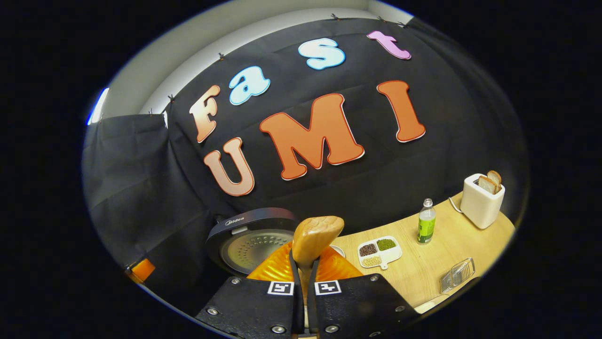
In terms of distance from the camera, does the spoon at 317,235 exceed the open lid at 254,235? Write 1 for yes and 0 for no. -> 0
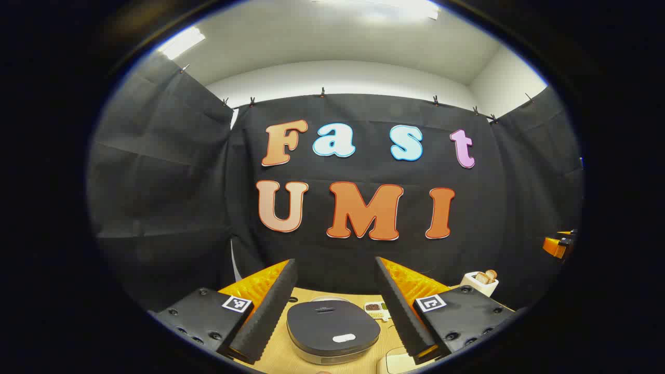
In terms of distance from the camera, does the spot at pixel 370,106 exceed the small dish at 376,308? Write 1 for yes and 0 for no. -> 1
